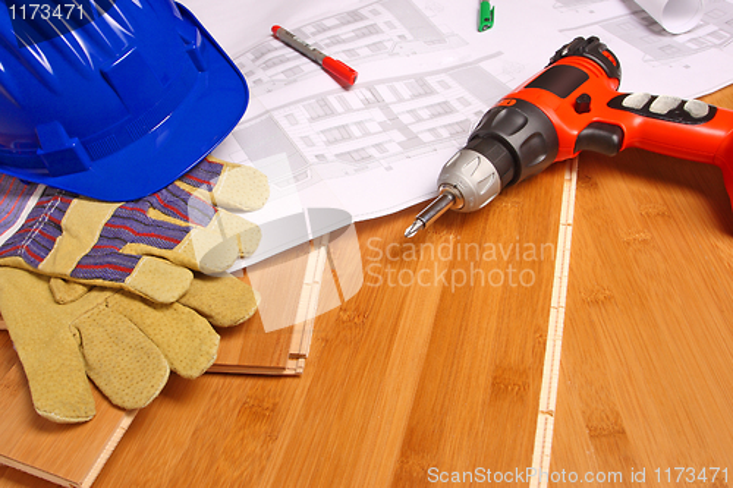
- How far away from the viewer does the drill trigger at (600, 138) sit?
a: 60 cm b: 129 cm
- a
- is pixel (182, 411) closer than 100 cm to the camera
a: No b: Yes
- b
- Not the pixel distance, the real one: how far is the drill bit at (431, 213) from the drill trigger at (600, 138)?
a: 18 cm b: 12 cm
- a
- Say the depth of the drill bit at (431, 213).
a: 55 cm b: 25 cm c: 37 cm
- a
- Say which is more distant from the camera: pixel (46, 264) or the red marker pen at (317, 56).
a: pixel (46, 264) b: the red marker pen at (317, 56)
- b
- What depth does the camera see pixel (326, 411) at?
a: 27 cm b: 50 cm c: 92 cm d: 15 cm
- b
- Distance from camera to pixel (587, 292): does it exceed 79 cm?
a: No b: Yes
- a
